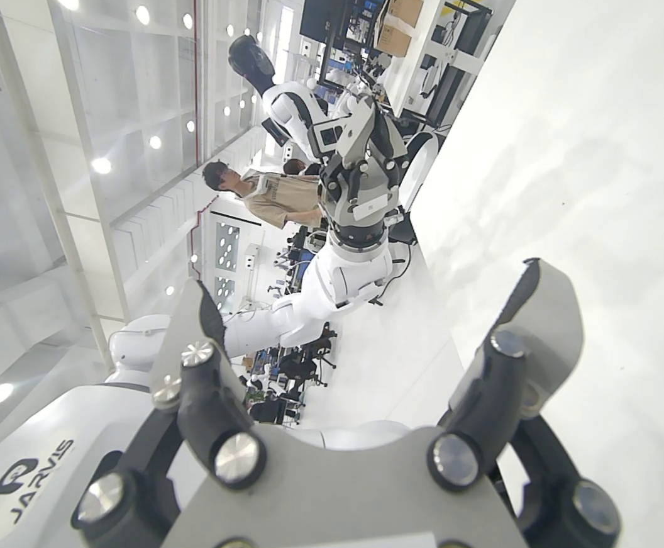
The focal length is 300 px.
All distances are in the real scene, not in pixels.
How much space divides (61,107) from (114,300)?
8.225 ft

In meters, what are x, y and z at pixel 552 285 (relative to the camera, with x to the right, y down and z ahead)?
(0.069, 0.004, 0.082)

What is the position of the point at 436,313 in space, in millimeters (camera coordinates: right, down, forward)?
(665, 235, 1696)

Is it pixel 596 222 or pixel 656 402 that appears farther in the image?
pixel 596 222

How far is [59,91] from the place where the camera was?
9.521ft

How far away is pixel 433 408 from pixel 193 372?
174.6 cm

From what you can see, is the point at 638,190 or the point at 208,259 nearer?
the point at 638,190

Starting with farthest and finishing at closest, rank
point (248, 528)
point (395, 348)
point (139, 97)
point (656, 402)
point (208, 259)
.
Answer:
1. point (208, 259)
2. point (139, 97)
3. point (395, 348)
4. point (656, 402)
5. point (248, 528)

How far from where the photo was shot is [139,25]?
377.1 centimetres

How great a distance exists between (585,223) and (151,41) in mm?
5579

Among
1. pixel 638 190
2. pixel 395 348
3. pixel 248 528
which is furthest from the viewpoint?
pixel 395 348

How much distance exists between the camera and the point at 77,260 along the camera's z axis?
13.516ft

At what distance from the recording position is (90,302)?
4.401 meters

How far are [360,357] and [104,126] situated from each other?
169.14 inches

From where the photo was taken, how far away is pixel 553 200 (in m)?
0.245

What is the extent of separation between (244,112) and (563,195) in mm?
6254

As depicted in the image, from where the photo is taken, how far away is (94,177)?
3.612 metres

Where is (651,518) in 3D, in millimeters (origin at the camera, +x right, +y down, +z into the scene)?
(173, 132, 139)

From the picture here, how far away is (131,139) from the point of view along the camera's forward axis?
426.2 cm

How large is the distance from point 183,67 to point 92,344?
4.645 meters

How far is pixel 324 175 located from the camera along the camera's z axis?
256mm

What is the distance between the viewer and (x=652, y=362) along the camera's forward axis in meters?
0.152
